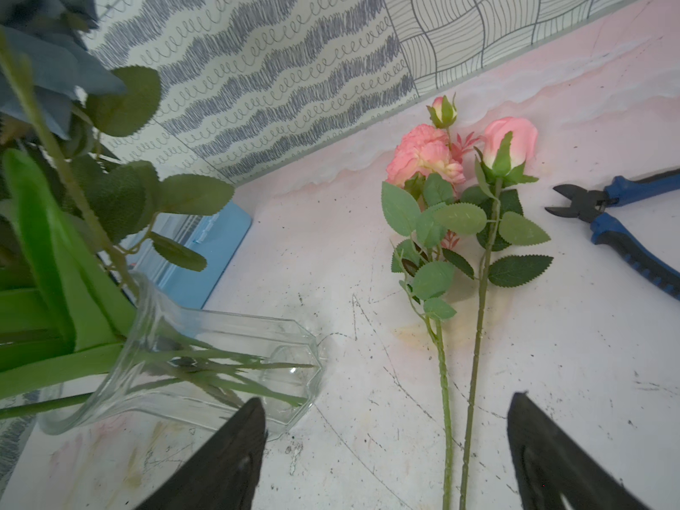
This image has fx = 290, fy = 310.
[request] Turn the image upside down: which of the bloom near (421, 153) or the vase near (197, 360) would now appear higher? Answer in JSON.
[reply] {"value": "the vase"}
[request] Reading the photo row by row from the bottom, which of the vase near (197, 360) or the bloom near (421, 153) would you reach first? Answer in JSON.
[reply] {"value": "the vase"}
[request] Is the gripper's horizontal pixel coordinate smaller or larger than the deeper pink rose near (511, 124)'s, when x is measured from the left edge of the camera image? Answer in JSON.
[reply] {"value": "smaller"}
[request] Someone who gets it wrong says the vase near (197, 360) is on which side of the gripper in the camera view, right or left? Answer in JSON.
[reply] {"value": "right"}
[request] Does the deeper pink rose near (511, 124) come after or before the image centre in a left-to-right scan? Answer in JSON.
[reply] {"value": "after"}
